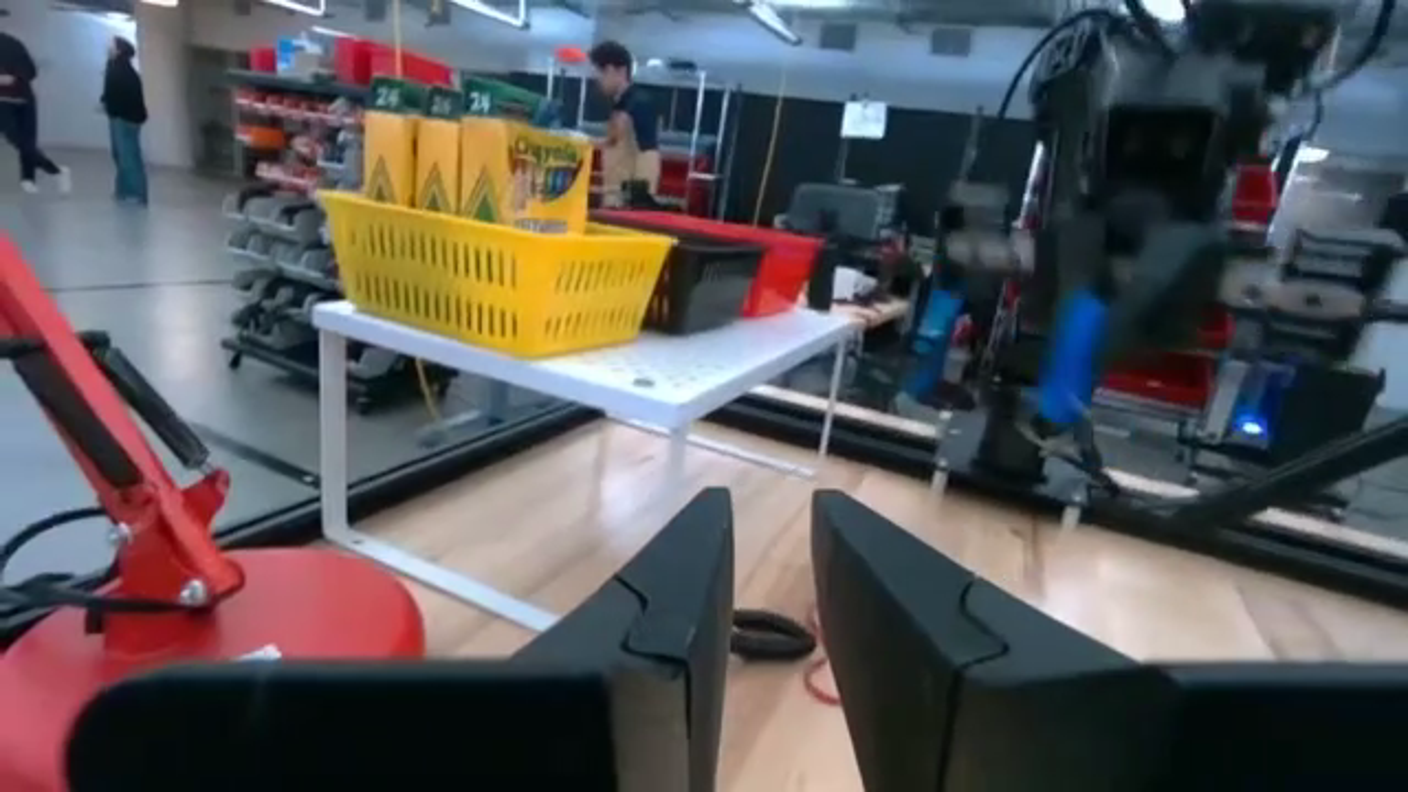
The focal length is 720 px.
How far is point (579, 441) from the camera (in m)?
0.61
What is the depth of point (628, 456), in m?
0.59
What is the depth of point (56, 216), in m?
4.33
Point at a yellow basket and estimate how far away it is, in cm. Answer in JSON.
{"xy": [535, 295], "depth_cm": 31.5}
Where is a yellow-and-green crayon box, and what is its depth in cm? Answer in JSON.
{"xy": [524, 166], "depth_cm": 34.5}
